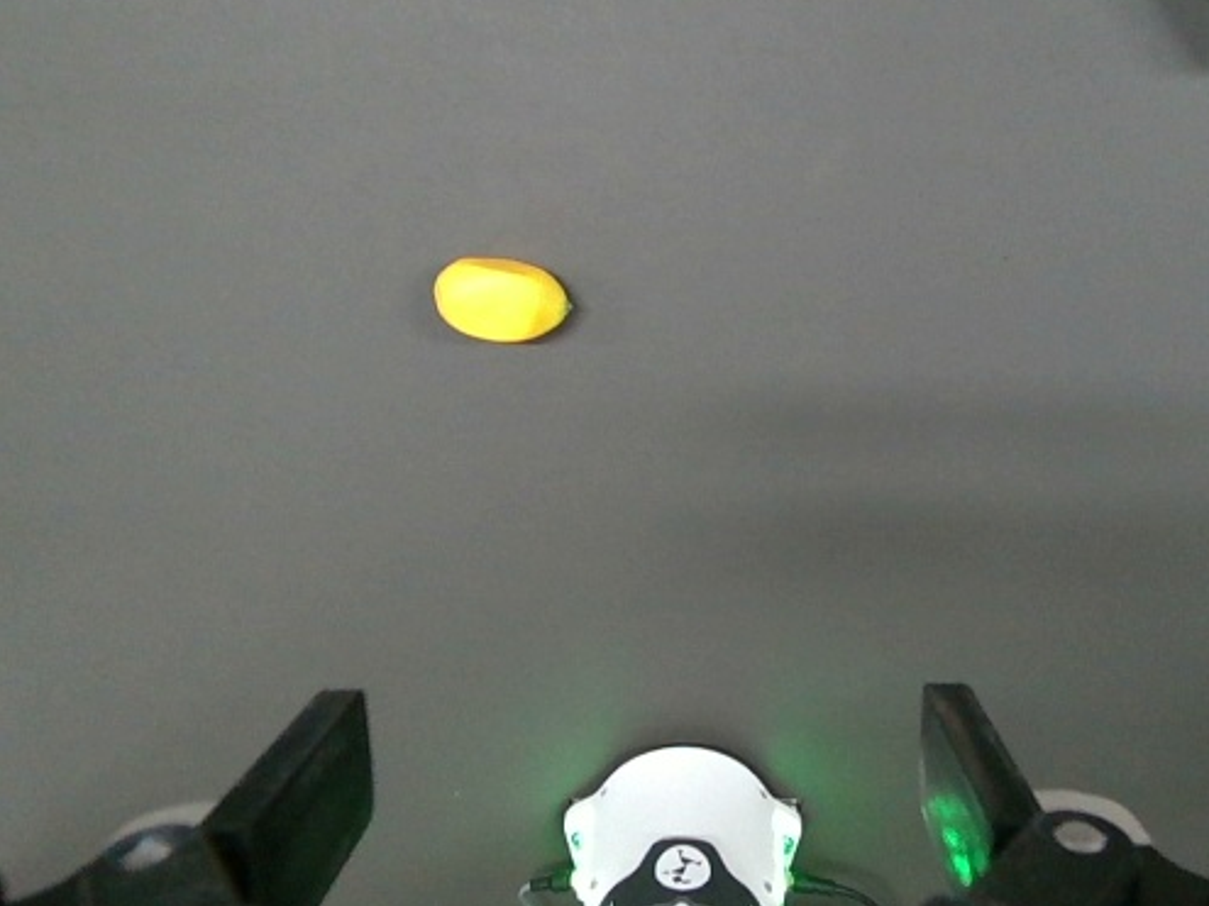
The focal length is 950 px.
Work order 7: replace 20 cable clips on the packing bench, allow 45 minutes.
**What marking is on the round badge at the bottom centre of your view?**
A small dark logo on white

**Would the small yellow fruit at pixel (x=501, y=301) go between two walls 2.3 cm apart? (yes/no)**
no

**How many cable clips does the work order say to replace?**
The work order says to replace 20 cable clips.

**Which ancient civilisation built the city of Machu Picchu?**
The Inca

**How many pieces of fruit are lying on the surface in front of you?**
Just one

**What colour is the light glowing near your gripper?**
Green

